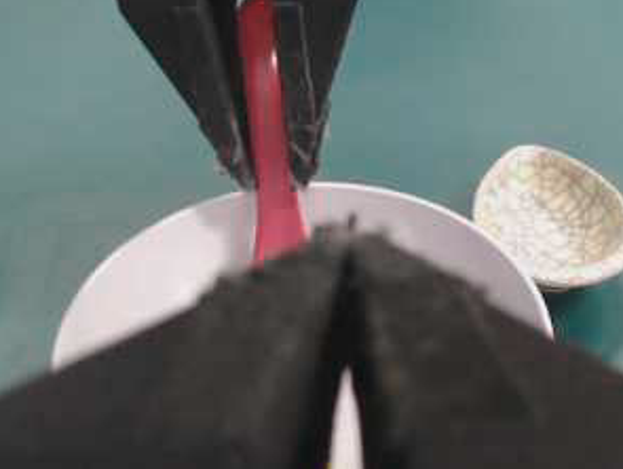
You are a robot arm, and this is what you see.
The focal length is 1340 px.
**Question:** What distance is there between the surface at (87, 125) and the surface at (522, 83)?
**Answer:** 213mm

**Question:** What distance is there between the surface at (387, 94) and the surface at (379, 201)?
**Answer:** 153mm

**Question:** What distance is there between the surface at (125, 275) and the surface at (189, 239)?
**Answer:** 31mm

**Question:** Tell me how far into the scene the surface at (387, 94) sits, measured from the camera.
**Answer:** 656mm

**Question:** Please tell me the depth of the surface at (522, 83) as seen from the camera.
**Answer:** 659mm

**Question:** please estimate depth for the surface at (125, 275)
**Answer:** 500mm

